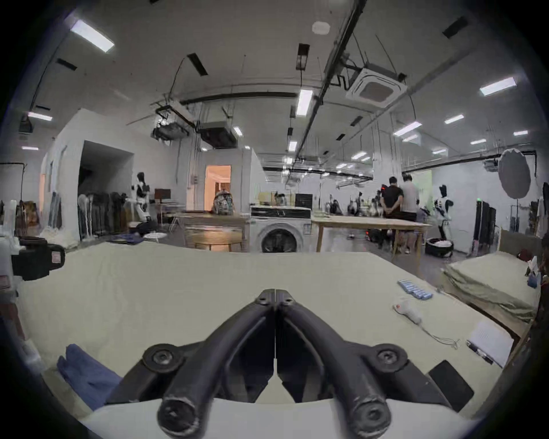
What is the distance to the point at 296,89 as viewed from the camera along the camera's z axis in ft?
12.475

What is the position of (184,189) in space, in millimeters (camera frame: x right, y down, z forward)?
(-3481, -1176, 5653)

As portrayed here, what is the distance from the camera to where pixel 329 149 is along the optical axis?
8.428 metres

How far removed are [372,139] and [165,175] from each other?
884.4 centimetres

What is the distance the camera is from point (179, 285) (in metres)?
0.535

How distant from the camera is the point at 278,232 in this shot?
157.6 cm

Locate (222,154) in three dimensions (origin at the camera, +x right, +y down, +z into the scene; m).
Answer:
(-2.178, -2.743, 6.322)

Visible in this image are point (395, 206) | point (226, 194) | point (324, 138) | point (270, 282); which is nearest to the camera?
point (270, 282)

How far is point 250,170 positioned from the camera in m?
6.436

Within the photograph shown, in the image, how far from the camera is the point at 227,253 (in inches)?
39.77

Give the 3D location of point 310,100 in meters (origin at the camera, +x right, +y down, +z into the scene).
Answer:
(0.872, -2.883, 3.193)

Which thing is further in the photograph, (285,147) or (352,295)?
(285,147)

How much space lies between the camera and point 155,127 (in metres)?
4.338

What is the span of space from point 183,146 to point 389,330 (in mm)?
7318

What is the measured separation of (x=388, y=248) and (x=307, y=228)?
294.9 centimetres

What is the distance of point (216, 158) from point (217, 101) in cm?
249.7

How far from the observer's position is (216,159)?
6.343 metres

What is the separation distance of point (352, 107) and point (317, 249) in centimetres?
684.7

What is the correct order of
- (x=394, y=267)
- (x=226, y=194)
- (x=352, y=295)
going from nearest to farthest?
1. (x=352, y=295)
2. (x=394, y=267)
3. (x=226, y=194)

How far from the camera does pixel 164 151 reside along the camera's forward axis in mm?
4989

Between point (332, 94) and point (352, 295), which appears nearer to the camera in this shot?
point (352, 295)

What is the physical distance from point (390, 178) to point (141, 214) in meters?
5.797

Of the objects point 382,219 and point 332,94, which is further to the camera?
point 332,94
